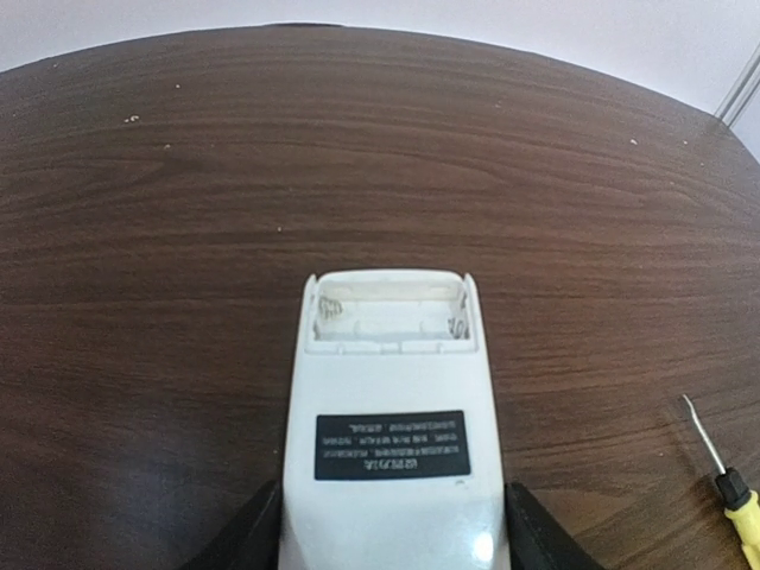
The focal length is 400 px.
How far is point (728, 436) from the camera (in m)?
0.156
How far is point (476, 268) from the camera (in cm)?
18.9
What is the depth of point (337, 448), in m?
0.090
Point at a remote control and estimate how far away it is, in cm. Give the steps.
Position in the image: (390, 404)
Edges: (287, 419), (495, 419)
Size in pixels = 495 - 287 = 208 px
Actual size: about 5.2 cm
Distance = focal length * actual size / size in pixels = 400 * 5.2 / 208 = 10.0 cm
